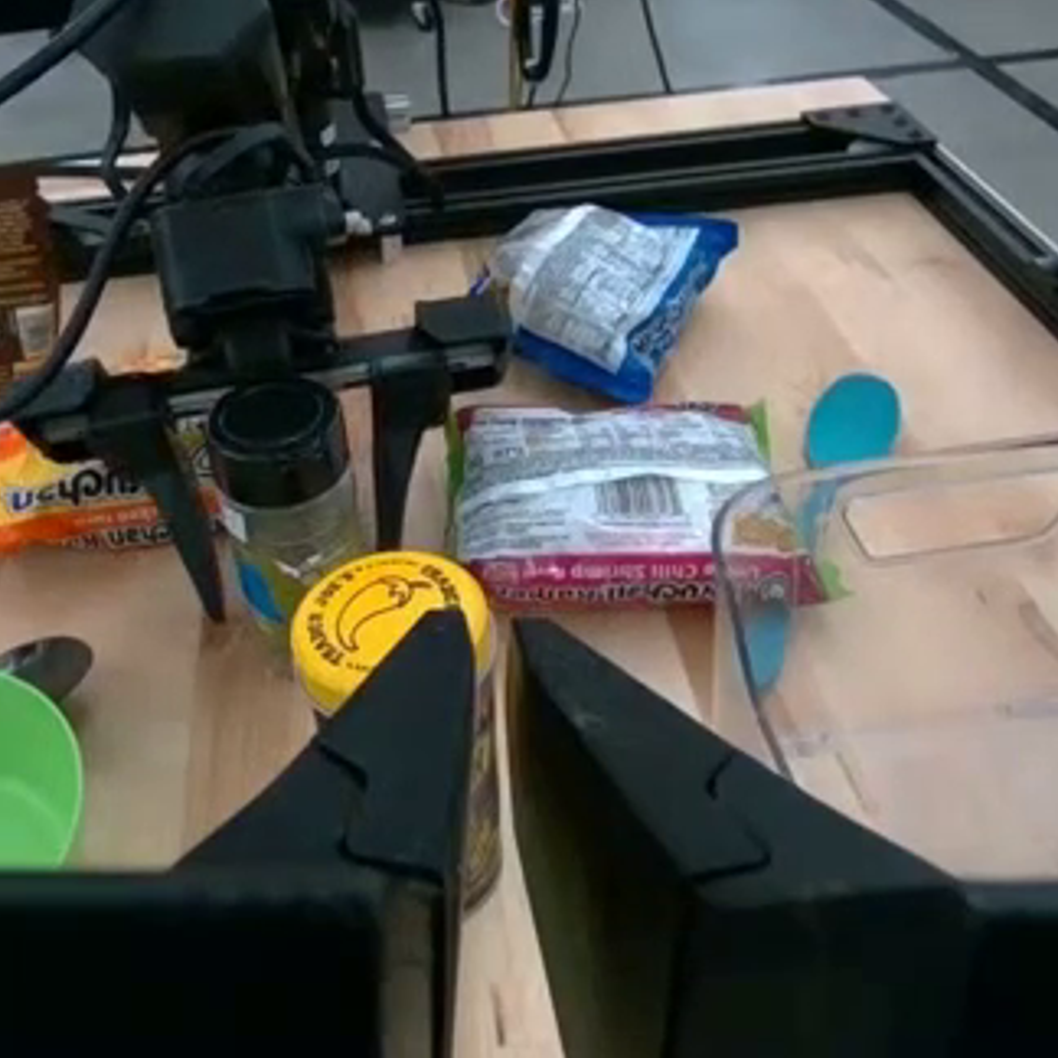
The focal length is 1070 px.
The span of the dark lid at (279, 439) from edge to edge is 4.0 cm.
